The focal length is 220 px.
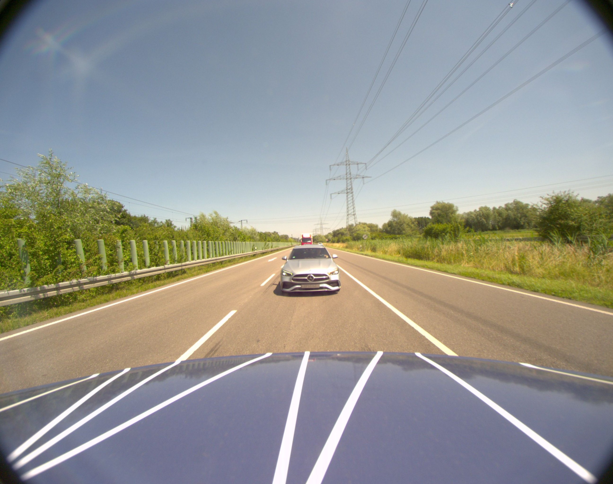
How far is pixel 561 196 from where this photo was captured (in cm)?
1409

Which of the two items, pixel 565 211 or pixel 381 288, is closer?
pixel 381 288

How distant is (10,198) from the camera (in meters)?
8.11

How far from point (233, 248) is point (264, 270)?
754 cm

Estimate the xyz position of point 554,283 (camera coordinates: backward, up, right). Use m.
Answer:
(-6.98, -1.27, 8.03)

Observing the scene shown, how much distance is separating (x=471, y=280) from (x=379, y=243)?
62.6ft

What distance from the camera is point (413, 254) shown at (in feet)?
54.4

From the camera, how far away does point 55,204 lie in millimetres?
8652

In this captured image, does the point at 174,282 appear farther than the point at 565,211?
No

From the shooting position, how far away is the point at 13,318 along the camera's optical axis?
5068 millimetres

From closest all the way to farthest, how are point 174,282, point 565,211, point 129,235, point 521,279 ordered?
point 521,279 < point 174,282 < point 129,235 < point 565,211

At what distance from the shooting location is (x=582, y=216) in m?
13.2

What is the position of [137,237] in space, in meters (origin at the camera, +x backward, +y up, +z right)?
(-13.96, 0.43, -11.06)

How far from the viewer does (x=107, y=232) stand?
1078cm

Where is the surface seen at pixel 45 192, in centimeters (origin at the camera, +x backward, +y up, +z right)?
(-943, 229, -1150)

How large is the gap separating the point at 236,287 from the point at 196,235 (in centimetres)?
1209

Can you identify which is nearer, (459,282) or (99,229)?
(459,282)

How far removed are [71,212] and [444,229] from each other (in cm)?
3122

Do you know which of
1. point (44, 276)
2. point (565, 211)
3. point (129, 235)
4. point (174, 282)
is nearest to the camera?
point (44, 276)

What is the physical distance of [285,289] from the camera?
608cm

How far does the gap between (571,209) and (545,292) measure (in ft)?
46.1

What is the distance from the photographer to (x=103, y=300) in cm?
677

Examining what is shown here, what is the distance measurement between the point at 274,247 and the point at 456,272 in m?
36.5
